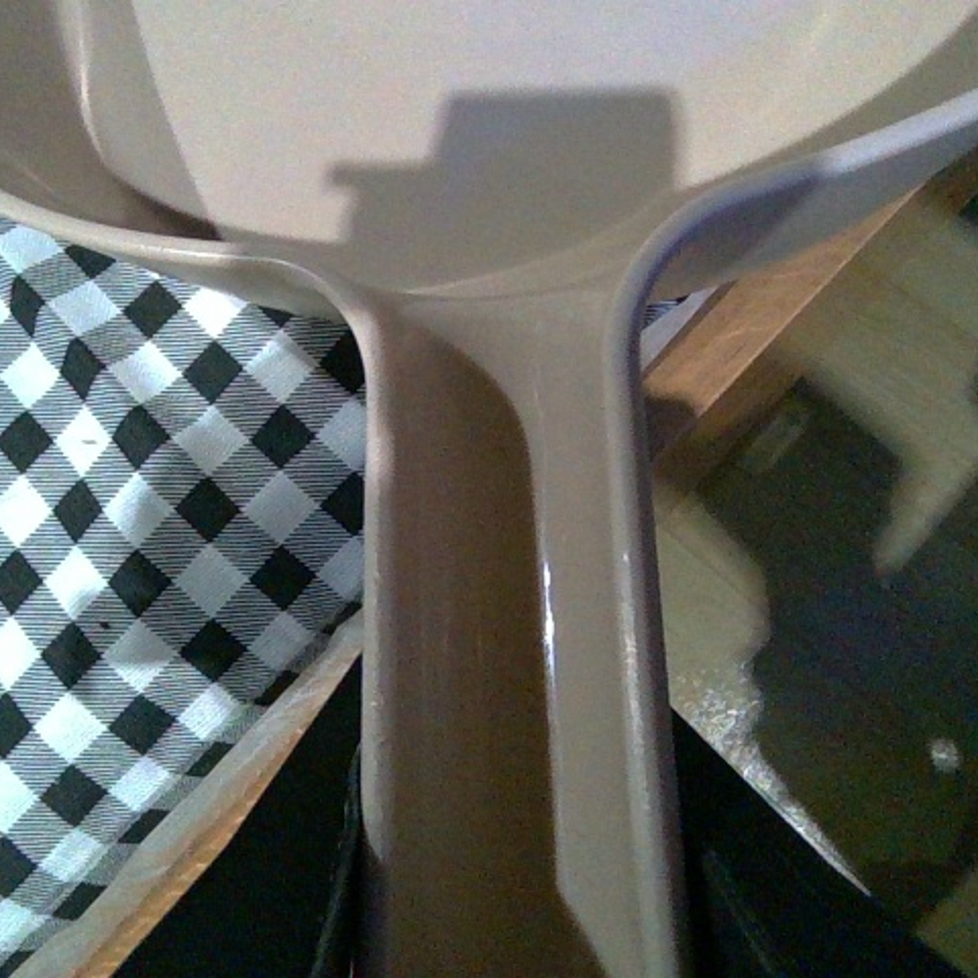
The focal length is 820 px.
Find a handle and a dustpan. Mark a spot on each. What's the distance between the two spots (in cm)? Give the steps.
Handle: at (520, 805), depth: about 8.0 cm
Dustpan: at (479, 182), depth: about 16.2 cm
Difference across the image: about 9.4 cm
Depth difference = 16.2 - 8.0 = 8.2 cm
Total distance = sqrt(difference across the image^2 + depth difference^2) = sqrt(9.4^2 + 8.2^2) = 12.5 cm
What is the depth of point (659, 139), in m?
0.158
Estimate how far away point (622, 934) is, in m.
0.073
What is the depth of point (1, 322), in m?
0.173
